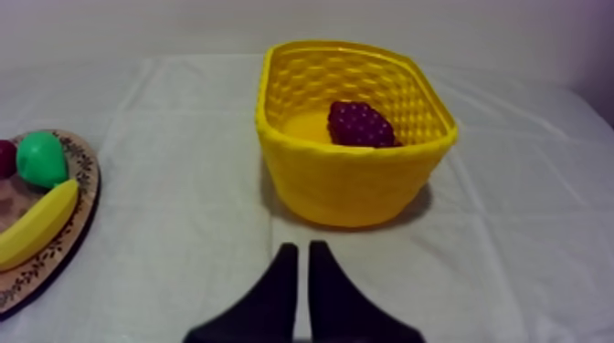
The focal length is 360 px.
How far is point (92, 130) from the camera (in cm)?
42.8
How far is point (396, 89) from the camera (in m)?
0.413
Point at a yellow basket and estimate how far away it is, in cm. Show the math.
Location: (352, 182)
Endpoints: (256, 123), (449, 147)
Apparent span = √((449 − 256)² + (147 − 123)²) = 194 px
Real span ≈ 15.8 cm
Distance from the camera = focal length × real span ÷ apparent span = 360 × 15.8 ÷ 194 = 29.3 cm
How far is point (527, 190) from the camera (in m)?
0.396
